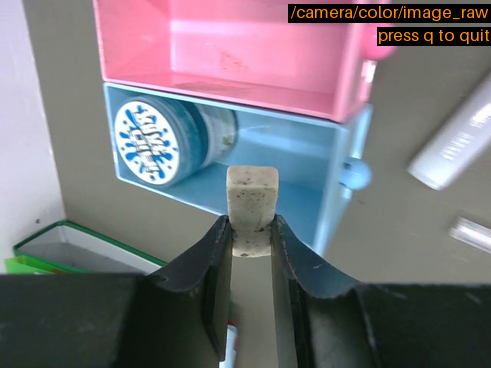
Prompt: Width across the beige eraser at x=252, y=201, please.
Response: 2 centimetres.

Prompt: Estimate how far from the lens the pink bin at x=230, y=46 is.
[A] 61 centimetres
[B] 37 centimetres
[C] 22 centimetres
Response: [C] 22 centimetres

